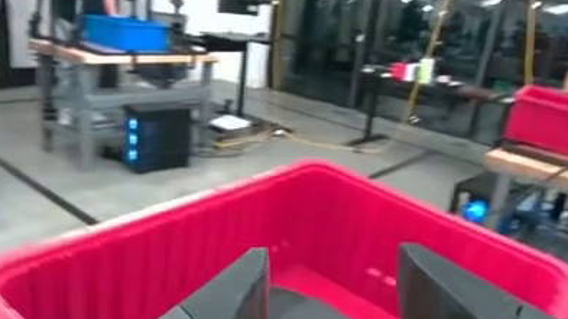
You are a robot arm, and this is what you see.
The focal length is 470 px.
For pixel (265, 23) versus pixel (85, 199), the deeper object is pixel (265, 23).
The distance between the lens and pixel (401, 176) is 4.26 metres.
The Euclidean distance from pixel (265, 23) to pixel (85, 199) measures 2.50 metres.
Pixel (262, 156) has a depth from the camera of 4.25 metres.
